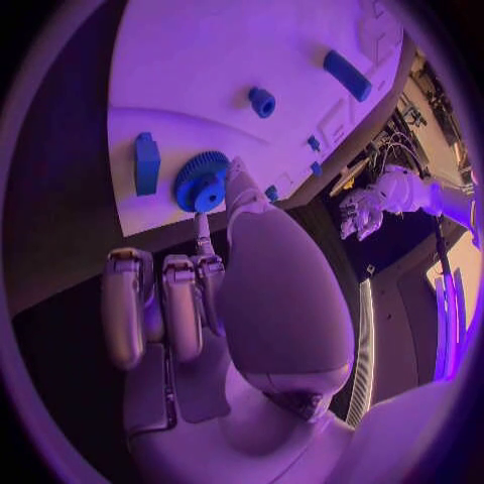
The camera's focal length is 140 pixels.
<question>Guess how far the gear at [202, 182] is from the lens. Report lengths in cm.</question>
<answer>10.5 cm</answer>
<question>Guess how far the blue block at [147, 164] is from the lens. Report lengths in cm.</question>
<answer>5.3 cm</answer>
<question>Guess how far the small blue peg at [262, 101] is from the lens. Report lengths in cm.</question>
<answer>6.0 cm</answer>
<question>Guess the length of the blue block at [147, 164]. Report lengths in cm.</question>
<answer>3.1 cm</answer>
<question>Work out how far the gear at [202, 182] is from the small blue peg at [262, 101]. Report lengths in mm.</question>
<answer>67 mm</answer>
